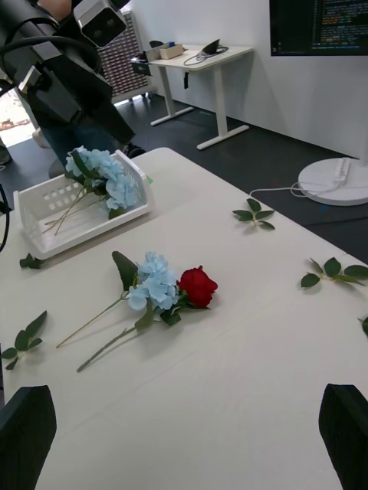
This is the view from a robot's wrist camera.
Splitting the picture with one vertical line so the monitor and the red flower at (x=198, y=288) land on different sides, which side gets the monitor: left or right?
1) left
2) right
2
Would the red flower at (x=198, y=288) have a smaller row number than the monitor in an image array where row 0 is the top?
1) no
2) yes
1
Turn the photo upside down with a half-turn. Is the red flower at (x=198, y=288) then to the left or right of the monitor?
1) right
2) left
1
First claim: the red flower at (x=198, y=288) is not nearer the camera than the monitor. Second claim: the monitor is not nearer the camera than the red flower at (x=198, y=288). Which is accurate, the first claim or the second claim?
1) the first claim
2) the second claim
2
